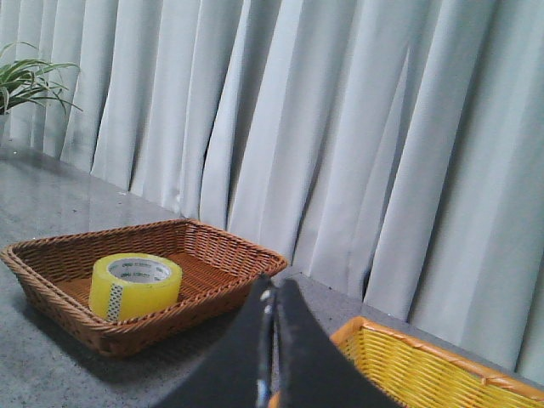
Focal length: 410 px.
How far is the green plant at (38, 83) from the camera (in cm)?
119.4
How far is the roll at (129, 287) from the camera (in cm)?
47.6
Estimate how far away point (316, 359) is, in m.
0.074
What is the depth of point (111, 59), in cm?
113.2
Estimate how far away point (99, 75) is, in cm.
113.7
